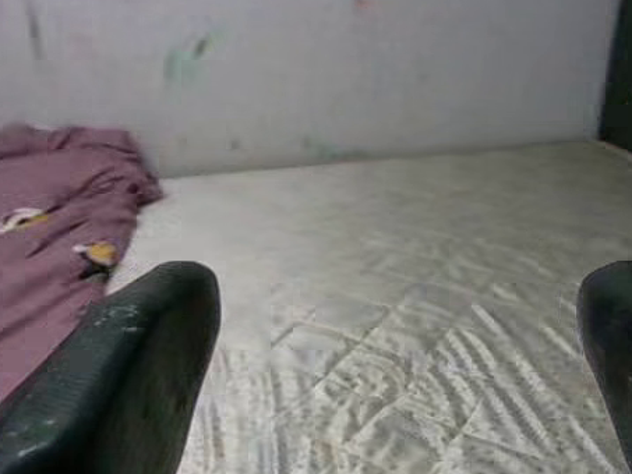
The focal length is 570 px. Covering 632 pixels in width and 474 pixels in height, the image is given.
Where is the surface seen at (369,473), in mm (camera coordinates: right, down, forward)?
(53, 238, 561)

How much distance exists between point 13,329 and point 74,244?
230mm

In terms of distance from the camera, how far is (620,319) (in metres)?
0.082

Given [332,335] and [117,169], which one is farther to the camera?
[117,169]

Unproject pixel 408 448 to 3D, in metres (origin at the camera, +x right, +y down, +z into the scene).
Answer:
(0.097, 0.224, 0.587)

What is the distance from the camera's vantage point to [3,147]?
1286 mm

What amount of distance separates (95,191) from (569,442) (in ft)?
3.287

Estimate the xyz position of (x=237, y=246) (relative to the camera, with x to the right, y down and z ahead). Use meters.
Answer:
(-0.141, 0.017, 1.055)

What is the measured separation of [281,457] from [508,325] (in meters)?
0.372

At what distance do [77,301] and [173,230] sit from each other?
0.295 m

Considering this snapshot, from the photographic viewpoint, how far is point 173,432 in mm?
85

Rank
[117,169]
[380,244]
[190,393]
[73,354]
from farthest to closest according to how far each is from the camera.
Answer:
[117,169]
[380,244]
[190,393]
[73,354]

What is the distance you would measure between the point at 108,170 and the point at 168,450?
4.091 ft

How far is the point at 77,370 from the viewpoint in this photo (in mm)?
67

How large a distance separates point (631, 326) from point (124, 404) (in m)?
0.069

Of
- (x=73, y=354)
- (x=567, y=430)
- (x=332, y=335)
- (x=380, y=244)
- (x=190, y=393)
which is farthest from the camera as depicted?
(x=380, y=244)

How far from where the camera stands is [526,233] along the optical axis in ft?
3.410

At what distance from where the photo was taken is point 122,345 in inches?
2.81

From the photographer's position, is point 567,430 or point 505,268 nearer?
point 567,430

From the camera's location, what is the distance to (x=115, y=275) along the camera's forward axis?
984mm

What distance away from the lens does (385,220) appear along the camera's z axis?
3.696ft

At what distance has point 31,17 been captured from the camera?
1269 mm

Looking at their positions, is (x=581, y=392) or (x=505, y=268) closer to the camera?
(x=581, y=392)
